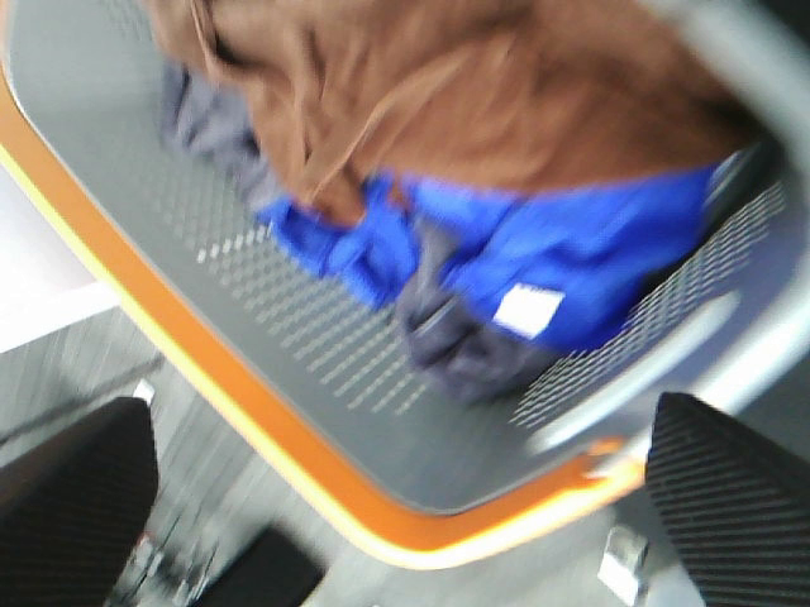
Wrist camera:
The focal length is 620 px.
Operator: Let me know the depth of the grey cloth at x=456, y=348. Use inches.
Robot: 15 inches
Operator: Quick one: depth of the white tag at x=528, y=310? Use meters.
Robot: 0.35 meters
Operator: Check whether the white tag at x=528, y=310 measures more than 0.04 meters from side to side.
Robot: nope
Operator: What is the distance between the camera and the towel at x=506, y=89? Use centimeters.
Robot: 31 centimeters
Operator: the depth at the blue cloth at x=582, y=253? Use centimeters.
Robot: 33 centimeters
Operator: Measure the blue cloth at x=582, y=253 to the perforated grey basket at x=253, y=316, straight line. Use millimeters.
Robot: 185 millimeters
